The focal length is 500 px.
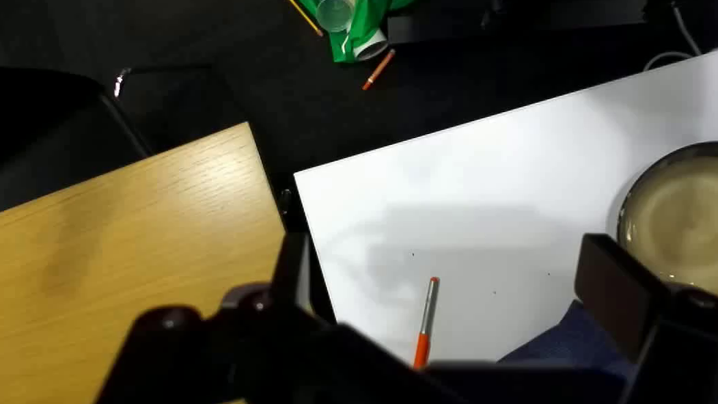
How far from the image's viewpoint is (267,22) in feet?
4.797

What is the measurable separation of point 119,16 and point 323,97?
0.698 meters

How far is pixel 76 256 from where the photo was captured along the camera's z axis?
0.685 meters

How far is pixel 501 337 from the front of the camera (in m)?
0.666

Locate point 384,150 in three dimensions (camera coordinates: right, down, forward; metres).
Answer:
(0.033, -0.068, 0.655)

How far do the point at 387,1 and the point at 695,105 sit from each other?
800 millimetres

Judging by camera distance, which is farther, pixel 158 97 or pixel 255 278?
pixel 158 97

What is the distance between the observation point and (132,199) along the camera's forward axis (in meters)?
0.667

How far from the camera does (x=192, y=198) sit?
65.8 cm

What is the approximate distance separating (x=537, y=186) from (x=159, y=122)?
1.259 metres

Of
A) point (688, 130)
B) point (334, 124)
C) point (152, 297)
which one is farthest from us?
point (334, 124)

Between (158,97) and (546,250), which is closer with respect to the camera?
(546,250)

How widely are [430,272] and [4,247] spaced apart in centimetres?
59.6

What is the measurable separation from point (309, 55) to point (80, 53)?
29.35 inches

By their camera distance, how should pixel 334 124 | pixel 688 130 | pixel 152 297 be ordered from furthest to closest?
pixel 334 124, pixel 152 297, pixel 688 130

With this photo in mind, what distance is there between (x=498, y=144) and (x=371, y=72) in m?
0.863

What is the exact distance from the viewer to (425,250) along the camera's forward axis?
0.664m

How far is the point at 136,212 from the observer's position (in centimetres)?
66.9

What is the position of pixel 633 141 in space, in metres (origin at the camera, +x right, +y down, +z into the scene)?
(0.331, -0.074, 0.613)

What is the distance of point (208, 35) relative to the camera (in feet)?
4.901

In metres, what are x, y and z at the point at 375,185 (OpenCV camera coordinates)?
(0.021, -0.022, 0.660)

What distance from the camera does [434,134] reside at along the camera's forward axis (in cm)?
64.4

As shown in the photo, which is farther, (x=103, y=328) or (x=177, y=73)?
(x=177, y=73)
